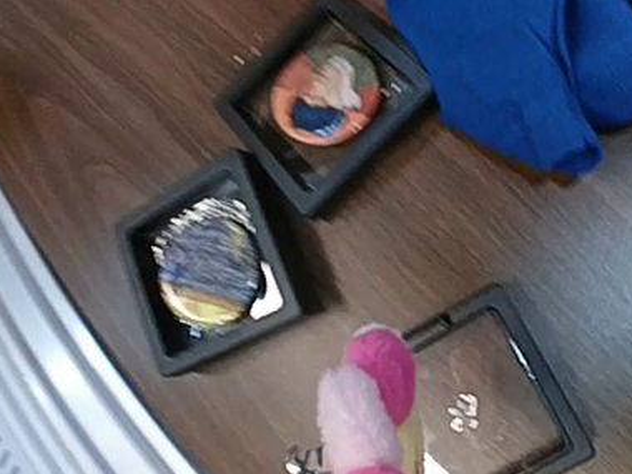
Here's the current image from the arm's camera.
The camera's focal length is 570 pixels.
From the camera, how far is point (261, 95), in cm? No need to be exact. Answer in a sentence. The estimated depth of point (261, 95) from the camera is 23 cm.
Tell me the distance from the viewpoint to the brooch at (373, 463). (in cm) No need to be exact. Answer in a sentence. Looking through the camera, the brooch at (373, 463) is about 7 cm away.
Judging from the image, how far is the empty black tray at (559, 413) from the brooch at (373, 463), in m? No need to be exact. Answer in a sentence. The segment joining the empty black tray at (559, 413) and the brooch at (373, 463) has a length of 0.12 m.
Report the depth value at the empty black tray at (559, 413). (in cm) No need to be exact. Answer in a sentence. The estimated depth of the empty black tray at (559, 413) from the camera is 17 cm.
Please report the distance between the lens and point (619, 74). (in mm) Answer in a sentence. From the viewpoint of this photo, point (619, 74) is 155 mm away.
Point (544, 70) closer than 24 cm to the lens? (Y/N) Y
